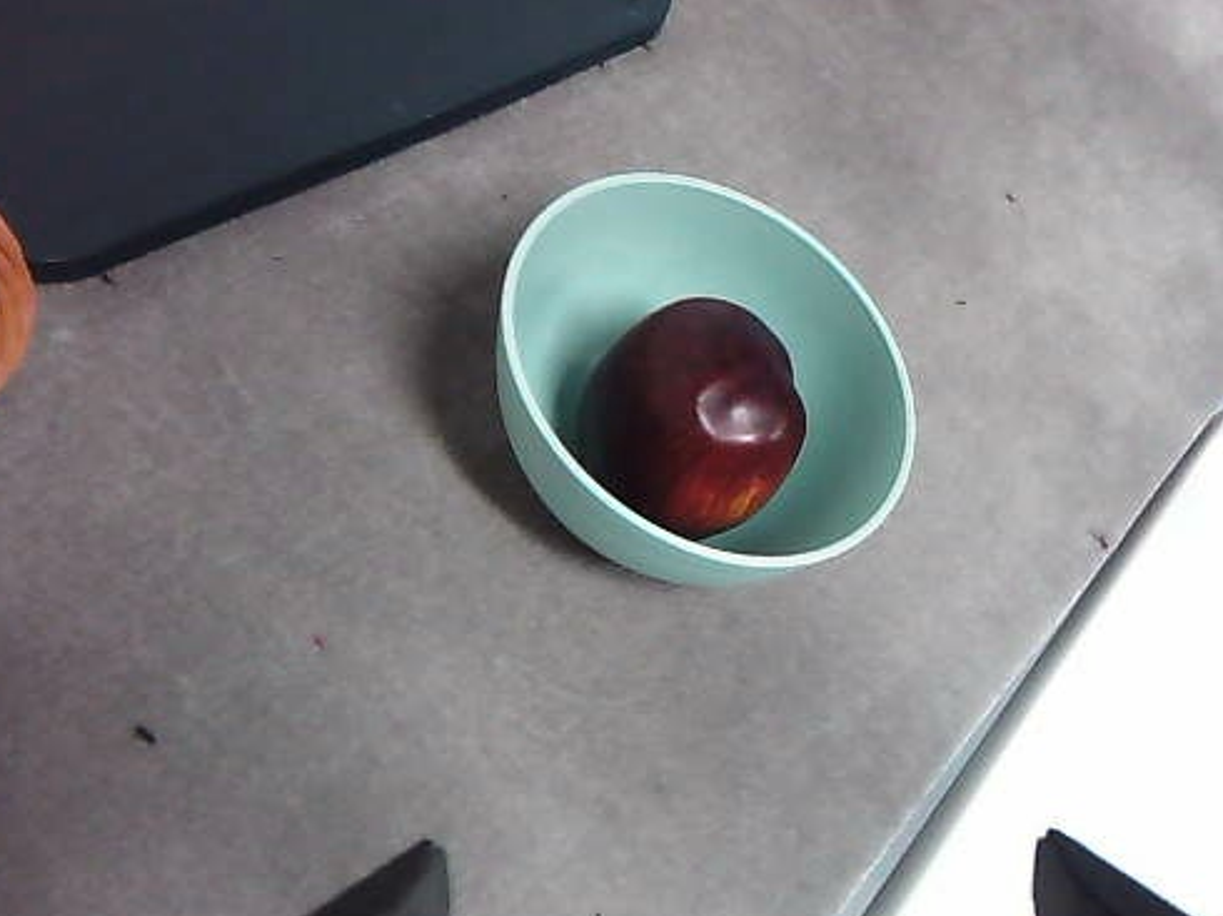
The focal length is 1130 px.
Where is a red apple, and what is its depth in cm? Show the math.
Position in the image: (690, 408)
Opposite edges: (620, 340), (772, 492)
Span in pixels = sqrt((772 - 620)^2 + (492 - 340)^2) = 215 px
True span: about 5.7 cm
Depth = focal length * true span / span in pixels = 1130 * 5.7 / 215 = 30.0 cm
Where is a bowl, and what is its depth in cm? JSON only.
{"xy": [622, 245], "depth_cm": 33.2}
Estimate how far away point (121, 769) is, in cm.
25.0
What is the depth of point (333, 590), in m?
0.287
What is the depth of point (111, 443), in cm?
27.6
